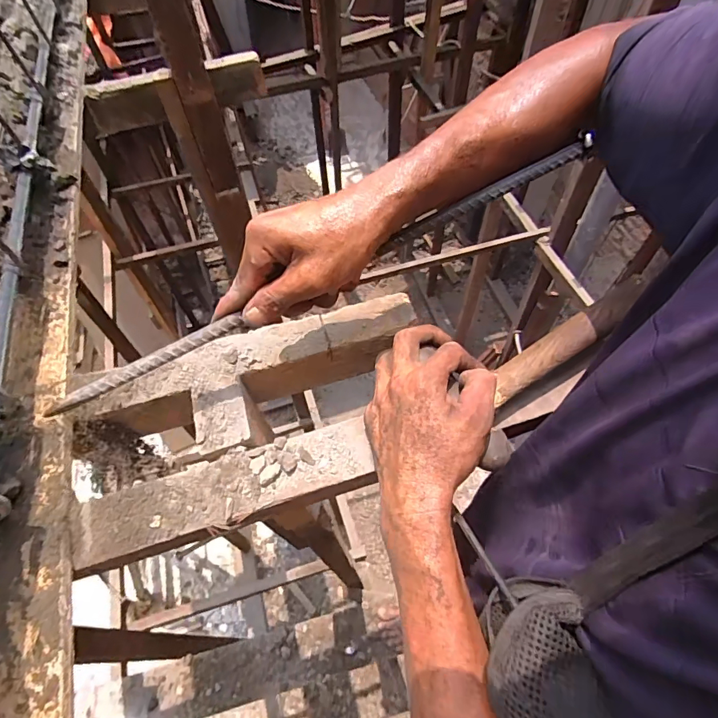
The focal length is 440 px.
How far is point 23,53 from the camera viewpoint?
2.080 ft

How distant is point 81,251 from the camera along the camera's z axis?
88.47 inches

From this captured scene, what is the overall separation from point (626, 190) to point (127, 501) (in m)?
0.45

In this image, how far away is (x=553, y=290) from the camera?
2.41 meters

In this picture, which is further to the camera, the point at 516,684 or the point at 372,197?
the point at 372,197

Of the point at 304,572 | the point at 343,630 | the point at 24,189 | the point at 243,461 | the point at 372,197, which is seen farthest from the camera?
the point at 304,572

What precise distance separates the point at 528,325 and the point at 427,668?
95.51 inches

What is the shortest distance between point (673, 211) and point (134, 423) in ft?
1.54

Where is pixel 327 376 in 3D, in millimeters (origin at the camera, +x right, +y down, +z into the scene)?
(-33, 18, 459)

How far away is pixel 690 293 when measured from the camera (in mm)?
217

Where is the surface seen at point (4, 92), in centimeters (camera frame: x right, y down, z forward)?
(-46.1, -34.7, 57.3)

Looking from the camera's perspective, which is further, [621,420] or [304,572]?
[304,572]

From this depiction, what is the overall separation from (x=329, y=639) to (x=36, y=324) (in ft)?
3.78

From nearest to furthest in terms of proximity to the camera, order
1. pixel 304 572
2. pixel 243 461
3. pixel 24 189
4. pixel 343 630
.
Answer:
pixel 243 461 < pixel 24 189 < pixel 343 630 < pixel 304 572

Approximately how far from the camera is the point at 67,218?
1.681 ft

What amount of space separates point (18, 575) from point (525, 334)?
248.6 centimetres

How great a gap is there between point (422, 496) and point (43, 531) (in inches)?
11.24

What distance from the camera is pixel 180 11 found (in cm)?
60.7

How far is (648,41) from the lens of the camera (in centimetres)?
29.8

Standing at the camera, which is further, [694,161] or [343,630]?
[343,630]

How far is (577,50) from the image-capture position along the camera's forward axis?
0.33 metres

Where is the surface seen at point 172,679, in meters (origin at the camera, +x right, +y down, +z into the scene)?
(-0.506, 0.867, 1.193)

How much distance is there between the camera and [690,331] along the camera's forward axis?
0.699 ft
